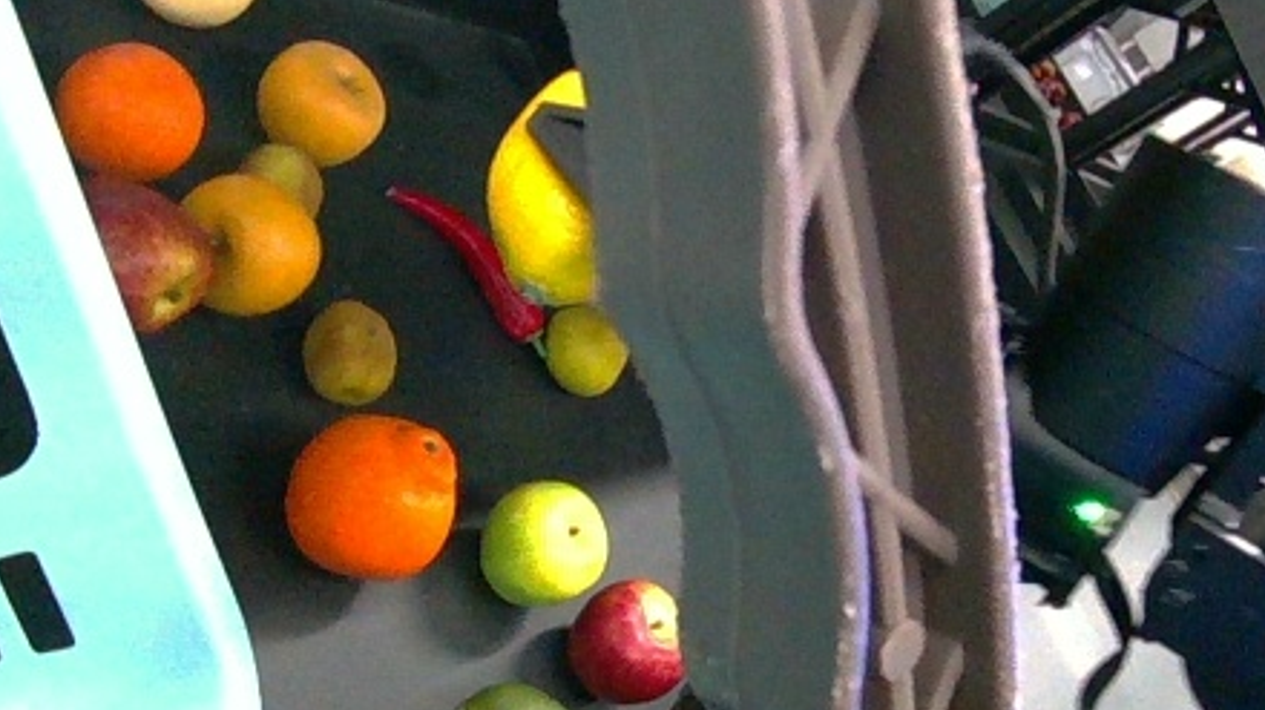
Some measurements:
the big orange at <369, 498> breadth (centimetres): 9.1
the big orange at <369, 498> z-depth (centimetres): 61.1
